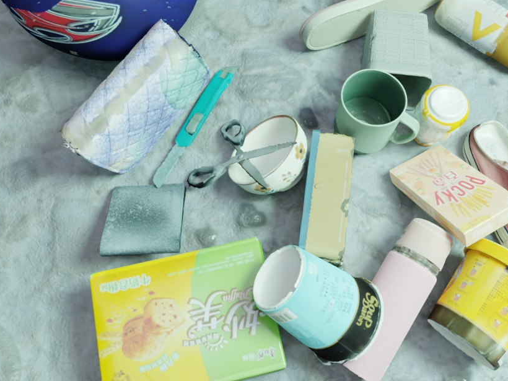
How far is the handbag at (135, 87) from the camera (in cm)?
73.4
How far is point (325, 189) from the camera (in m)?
0.700
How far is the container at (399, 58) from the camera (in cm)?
80.8
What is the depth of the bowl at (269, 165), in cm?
74.9
